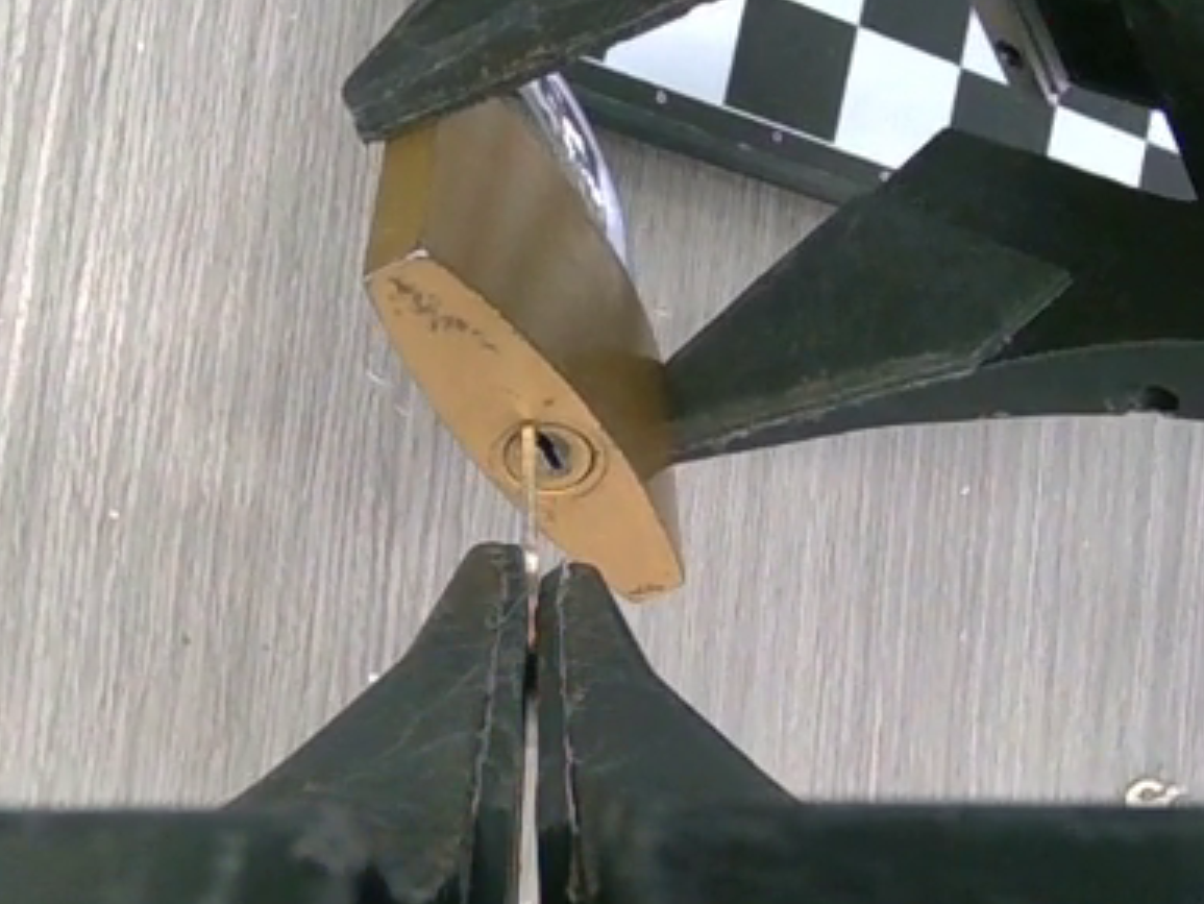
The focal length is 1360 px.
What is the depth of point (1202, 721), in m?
0.448
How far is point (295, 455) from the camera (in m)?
0.344
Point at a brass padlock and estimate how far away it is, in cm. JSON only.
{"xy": [501, 292], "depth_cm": 16.8}
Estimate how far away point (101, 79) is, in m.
0.329
